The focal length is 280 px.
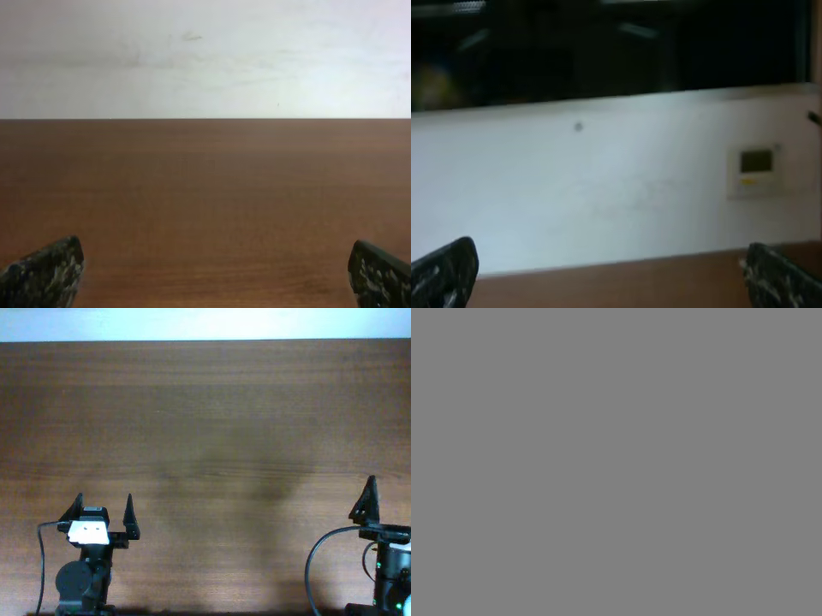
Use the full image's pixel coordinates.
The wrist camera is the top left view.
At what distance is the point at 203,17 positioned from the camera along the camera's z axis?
1.734 ft

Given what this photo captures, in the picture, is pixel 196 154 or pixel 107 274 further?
pixel 196 154

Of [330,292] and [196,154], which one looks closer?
[330,292]

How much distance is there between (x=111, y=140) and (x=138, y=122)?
0.093 meters

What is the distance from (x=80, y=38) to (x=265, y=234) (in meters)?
0.507

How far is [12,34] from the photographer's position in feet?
1.836

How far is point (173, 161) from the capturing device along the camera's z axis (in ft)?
1.561

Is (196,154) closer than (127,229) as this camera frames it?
No

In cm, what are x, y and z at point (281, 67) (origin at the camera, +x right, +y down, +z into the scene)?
(15.9, -17.8, 56.8)

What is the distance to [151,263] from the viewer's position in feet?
0.974

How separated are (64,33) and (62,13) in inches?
1.38

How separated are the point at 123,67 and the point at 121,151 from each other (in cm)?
18.8

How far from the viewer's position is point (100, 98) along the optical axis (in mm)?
618

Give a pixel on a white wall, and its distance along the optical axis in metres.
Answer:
(221, 60), 0.567 metres

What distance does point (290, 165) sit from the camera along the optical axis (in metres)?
0.453

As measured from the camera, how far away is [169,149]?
20.02 inches

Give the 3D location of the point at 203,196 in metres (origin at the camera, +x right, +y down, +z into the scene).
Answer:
(-0.001, 0.061, 0.391)

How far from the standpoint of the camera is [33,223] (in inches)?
13.98
